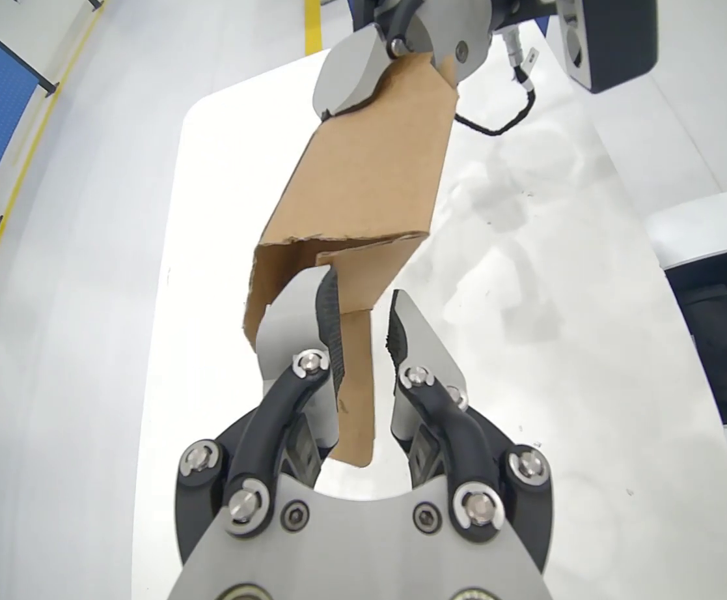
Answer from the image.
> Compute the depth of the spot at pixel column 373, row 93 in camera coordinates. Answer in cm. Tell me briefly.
Along the camera's viewing axis, the spot at pixel column 373, row 93 is 16.1cm out.
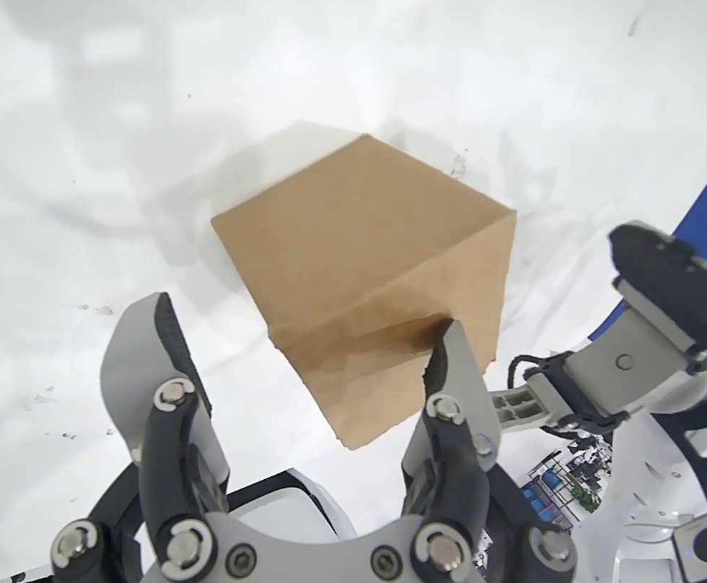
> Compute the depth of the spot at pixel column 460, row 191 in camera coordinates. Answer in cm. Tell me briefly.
Along the camera's viewing axis, the spot at pixel column 460, row 191 is 12.1cm out.
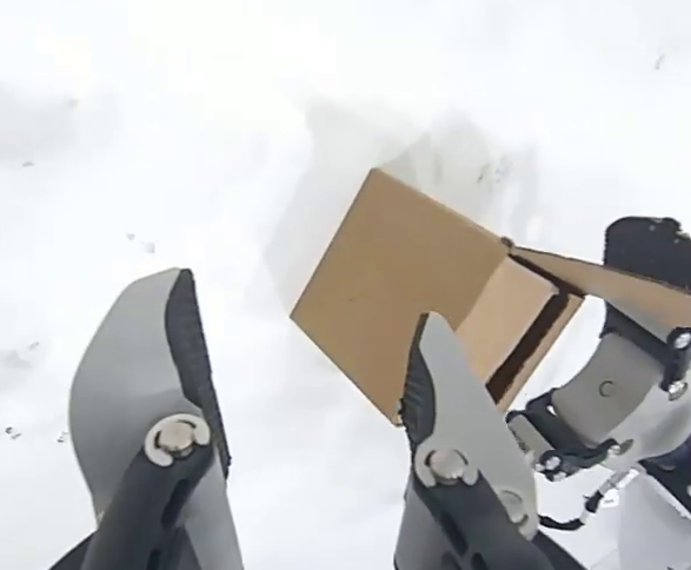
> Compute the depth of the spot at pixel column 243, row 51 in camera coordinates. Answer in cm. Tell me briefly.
Along the camera's viewing axis, the spot at pixel column 243, row 51 is 19.3cm out.
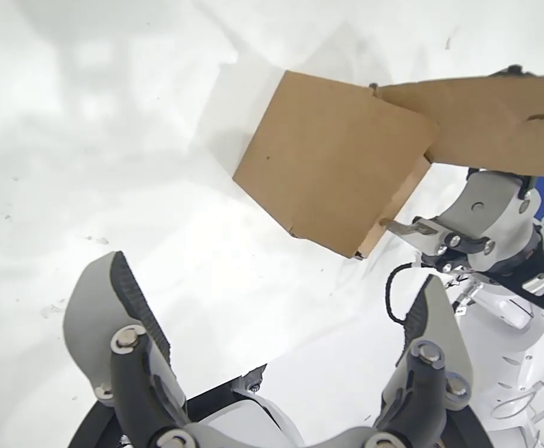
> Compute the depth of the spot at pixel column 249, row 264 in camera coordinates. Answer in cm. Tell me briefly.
Along the camera's viewing axis, the spot at pixel column 249, row 264 is 26.1cm out.
